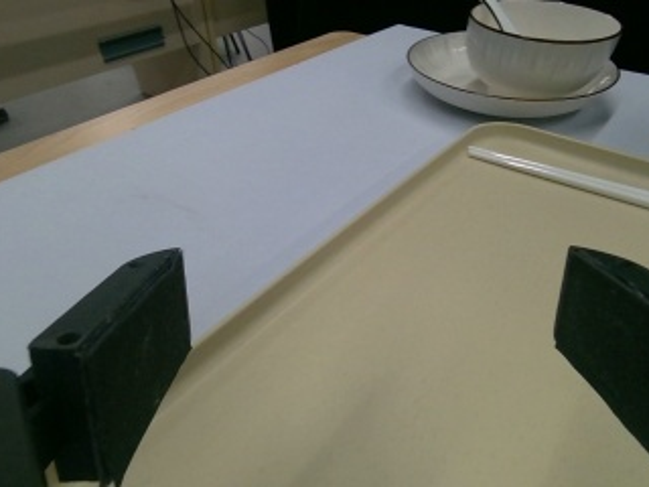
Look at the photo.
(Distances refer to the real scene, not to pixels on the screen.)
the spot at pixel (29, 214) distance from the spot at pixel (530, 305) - 30.1 cm
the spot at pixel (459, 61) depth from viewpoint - 42.4 cm
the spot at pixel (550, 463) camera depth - 15.7 cm
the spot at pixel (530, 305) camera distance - 21.2 cm
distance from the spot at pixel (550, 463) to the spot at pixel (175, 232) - 21.8 cm
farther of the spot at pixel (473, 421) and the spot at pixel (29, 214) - The spot at pixel (29, 214)
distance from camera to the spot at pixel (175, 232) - 26.3 cm
